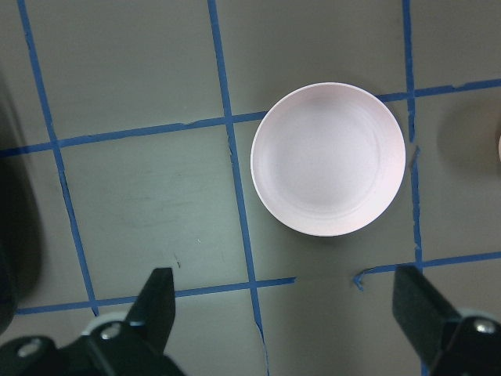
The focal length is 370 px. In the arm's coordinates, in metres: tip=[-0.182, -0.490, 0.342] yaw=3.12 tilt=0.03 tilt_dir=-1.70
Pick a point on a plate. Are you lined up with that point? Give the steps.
Plate: pixel (329, 159)
Where the gripper would land: (270, 172)
Gap right in the image: about 0.079 m
Gap up in the image: about 0.016 m
Image right, in the arm's axes = (cos(yaw), sin(yaw)) = (cos(3.12), sin(3.12)) = (-1.000, 0.022)
Image up, in the arm's axes = (-sin(yaw), cos(yaw)) = (-0.022, -1.000)
Move = gap right * image right + gap up * image up = 0.079 * (-1.000, 0.022) + 0.016 * (-0.022, -1.000) = (-0.079, -0.014) m
New position = tip + move = (-0.182, -0.490) + (-0.079, -0.014) = (-0.261, -0.504) m
Distance to move = sqrt((-0.079)^2 + (-0.014)^2) = 0.080 m
Lined up (within 0.02 m)? 0.080 >= 0.02, so no
